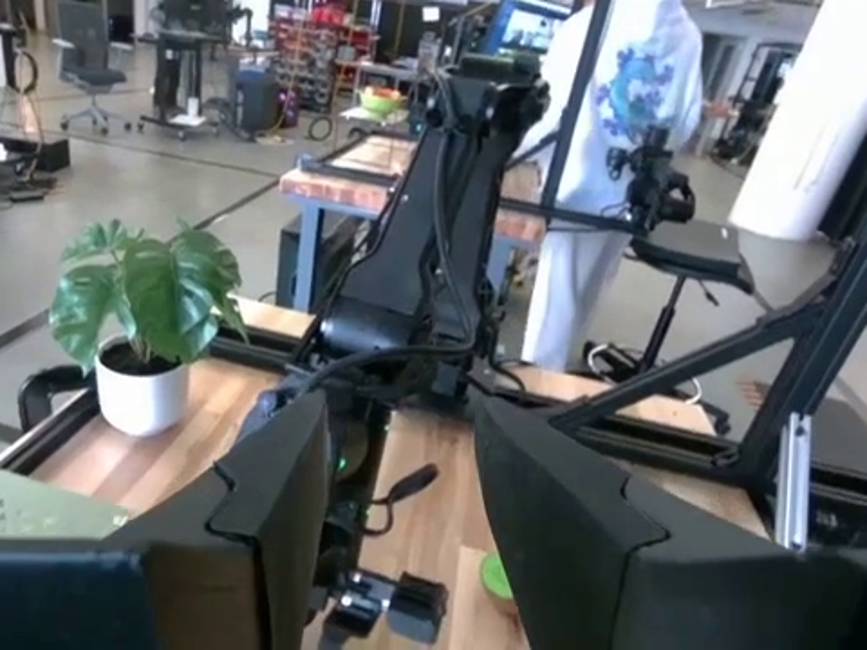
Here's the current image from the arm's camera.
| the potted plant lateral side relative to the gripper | left |
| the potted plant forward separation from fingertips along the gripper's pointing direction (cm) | 39 |
